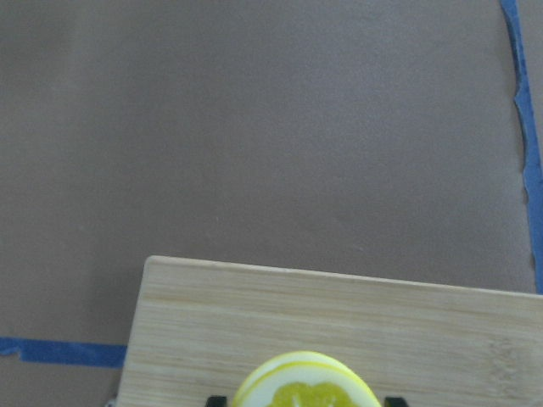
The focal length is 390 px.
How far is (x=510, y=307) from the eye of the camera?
16.7cm

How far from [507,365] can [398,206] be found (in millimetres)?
83

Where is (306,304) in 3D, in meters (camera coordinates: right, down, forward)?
(0.015, 0.045, 0.170)

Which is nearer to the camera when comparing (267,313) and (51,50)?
(267,313)

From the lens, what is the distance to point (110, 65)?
0.23 meters

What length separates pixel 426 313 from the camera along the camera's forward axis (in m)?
0.17

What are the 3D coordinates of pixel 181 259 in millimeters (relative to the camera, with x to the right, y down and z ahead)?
(-42, 26, 179)

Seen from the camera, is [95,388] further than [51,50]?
No

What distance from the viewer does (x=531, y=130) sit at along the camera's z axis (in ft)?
0.69

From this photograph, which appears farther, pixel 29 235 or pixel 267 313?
pixel 29 235

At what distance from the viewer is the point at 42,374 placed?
0.18m

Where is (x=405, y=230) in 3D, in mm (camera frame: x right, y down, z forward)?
(66, 14, 197)

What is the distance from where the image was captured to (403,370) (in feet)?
0.53

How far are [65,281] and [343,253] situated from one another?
0.14 m

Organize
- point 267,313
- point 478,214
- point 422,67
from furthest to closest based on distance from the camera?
1. point 422,67
2. point 478,214
3. point 267,313

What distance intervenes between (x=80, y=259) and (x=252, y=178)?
9.7 cm

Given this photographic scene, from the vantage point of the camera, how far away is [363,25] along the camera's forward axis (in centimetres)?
23.2

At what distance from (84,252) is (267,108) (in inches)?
4.83

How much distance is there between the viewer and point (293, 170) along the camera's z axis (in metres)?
0.21

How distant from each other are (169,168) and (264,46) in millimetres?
92

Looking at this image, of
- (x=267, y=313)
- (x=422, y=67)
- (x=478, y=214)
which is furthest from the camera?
(x=422, y=67)

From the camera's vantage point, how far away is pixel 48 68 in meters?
0.23

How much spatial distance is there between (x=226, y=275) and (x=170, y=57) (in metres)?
0.14
